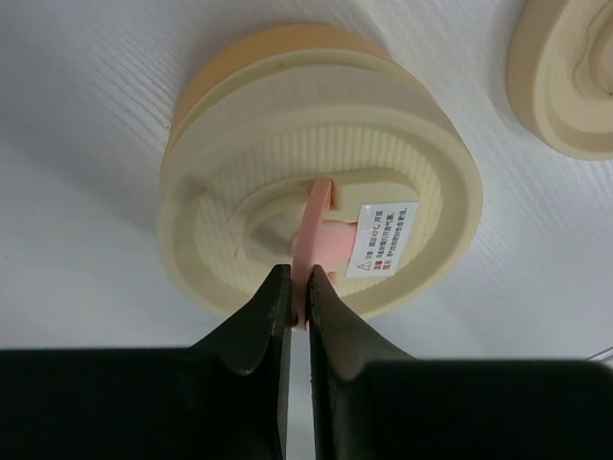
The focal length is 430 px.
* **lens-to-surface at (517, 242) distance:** 28.0 centimeters
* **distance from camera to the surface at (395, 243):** 15.9 centimeters
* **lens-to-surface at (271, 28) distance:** 16.6 centimeters
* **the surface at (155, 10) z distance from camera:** 15.5 centimeters
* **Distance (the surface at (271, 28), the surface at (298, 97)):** 7.0 centimeters
